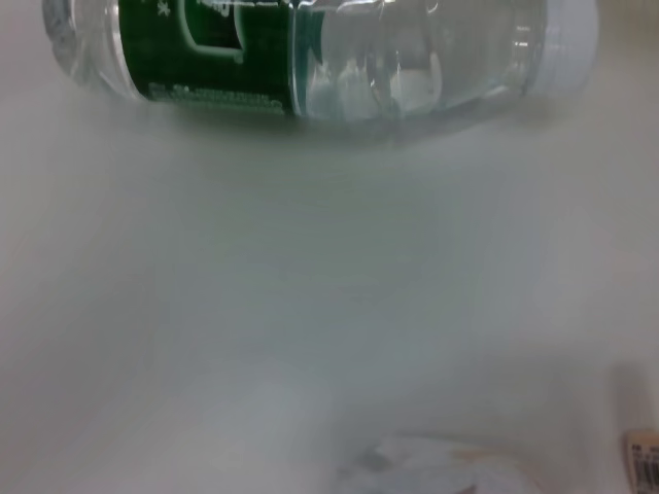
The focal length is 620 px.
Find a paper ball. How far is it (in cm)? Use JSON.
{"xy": [432, 468], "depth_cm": 20.4}
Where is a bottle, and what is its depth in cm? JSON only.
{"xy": [309, 51], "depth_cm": 19.2}
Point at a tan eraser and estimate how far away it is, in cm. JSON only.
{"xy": [644, 458], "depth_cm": 20.1}
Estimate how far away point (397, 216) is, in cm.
22.7
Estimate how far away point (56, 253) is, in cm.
23.0
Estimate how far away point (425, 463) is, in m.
0.204
